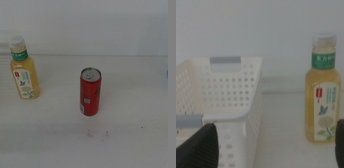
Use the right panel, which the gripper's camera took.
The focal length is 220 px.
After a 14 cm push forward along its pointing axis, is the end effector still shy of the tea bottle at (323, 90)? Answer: yes
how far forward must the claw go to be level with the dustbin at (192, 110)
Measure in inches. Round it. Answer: 14 in
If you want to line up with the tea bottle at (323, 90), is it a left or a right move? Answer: right
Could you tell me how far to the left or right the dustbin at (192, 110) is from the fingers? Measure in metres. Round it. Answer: left by 0.19 m
